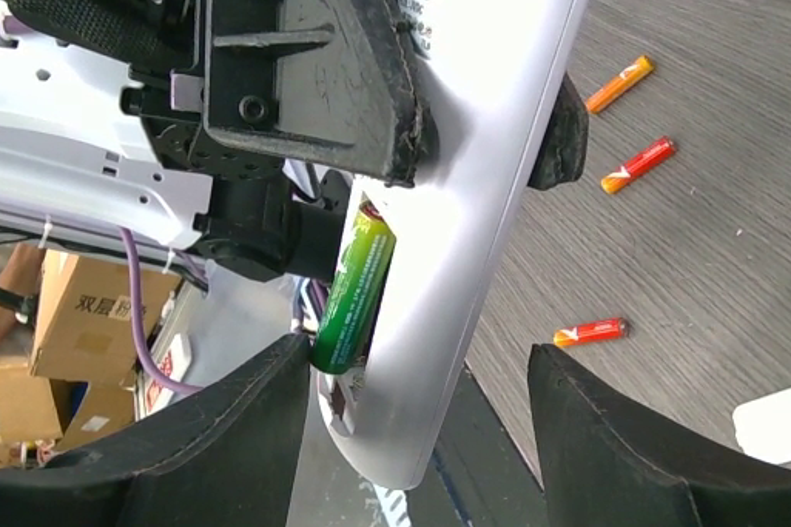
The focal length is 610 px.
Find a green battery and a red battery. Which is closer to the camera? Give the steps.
Green battery: pixel (346, 322), depth ≈ 13.3 cm
Red battery: pixel (603, 330), depth ≈ 32.1 cm
Depths: 13.3 < 32.1
Closer: green battery
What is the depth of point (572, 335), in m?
0.334
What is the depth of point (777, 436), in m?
0.252
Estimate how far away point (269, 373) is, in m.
0.113
